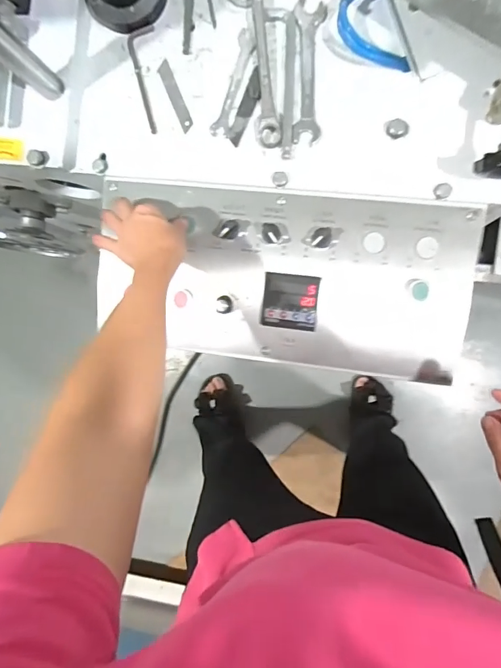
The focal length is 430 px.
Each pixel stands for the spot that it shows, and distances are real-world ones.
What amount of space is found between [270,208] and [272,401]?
798 millimetres

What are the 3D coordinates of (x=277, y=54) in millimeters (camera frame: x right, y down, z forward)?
(34, -356, 549)

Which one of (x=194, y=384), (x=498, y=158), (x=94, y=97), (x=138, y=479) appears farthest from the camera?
(x=194, y=384)

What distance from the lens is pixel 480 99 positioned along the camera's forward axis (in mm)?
513

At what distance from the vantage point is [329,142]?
54.5 cm

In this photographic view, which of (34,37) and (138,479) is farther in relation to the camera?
(34,37)

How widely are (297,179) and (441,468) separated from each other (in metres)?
0.923

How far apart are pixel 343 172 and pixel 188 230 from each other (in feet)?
0.696

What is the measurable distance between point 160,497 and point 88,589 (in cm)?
114.3

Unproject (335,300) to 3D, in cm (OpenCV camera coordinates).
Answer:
(11.3, -4.4, 57.2)

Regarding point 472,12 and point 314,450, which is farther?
point 314,450

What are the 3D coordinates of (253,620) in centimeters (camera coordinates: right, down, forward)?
(0.1, 11.5, 17.3)

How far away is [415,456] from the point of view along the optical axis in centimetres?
117.3

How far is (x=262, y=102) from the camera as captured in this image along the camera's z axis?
55.1cm

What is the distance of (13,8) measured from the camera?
0.569 m

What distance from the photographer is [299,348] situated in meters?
0.579

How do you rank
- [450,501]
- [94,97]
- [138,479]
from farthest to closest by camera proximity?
1. [450,501]
2. [94,97]
3. [138,479]

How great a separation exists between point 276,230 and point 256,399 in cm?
80.1

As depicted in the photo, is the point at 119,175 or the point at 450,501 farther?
the point at 450,501

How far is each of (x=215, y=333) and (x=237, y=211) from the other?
0.538 ft

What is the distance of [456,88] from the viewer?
52.2cm

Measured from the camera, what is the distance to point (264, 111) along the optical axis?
549 millimetres

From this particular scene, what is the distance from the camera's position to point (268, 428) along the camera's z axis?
126.8cm
